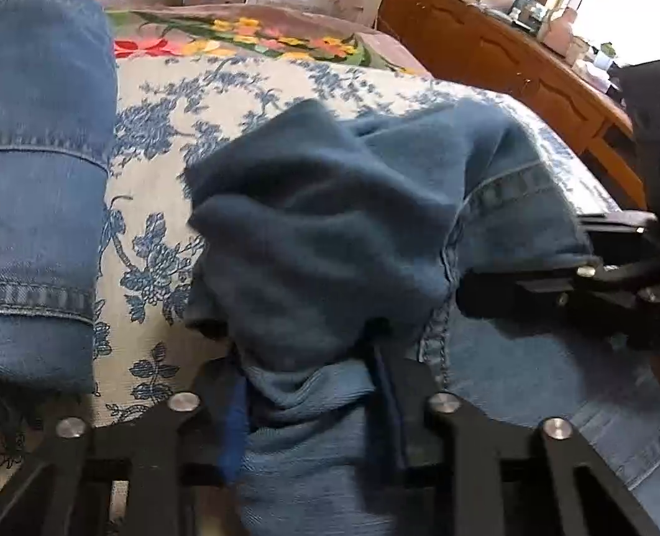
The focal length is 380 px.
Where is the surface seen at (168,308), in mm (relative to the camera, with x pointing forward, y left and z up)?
(148, 66, -18)

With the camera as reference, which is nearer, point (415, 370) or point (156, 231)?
point (415, 370)

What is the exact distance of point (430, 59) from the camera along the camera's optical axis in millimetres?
1715

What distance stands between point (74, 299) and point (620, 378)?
20.6 cm

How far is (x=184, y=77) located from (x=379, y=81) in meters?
0.190

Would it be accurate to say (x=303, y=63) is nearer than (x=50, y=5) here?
No

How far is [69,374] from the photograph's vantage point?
0.315 ft

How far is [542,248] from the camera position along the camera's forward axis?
5.46 inches

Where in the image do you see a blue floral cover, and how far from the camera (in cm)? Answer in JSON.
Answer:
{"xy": [176, 111], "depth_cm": 22.9}

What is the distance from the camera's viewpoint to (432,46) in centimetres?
167.5

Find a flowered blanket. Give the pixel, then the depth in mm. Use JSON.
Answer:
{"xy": [250, 37], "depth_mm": 1025}

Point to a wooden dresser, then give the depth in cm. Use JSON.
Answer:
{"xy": [499, 49], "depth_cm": 137.2}

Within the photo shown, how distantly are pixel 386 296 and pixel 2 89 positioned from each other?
0.197m

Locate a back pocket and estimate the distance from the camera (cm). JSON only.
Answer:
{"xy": [8, 111], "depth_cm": 11.7}

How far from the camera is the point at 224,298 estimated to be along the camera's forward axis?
0.099 meters

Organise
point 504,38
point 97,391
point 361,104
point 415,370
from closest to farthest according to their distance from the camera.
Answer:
point 415,370 → point 97,391 → point 361,104 → point 504,38

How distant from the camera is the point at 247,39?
1.006 meters

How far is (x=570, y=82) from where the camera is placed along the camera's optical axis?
1138 millimetres

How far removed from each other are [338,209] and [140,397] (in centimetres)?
9.8

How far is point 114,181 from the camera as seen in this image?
178 mm

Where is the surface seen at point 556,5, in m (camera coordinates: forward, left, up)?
(1.402, -1.221, 1.332)
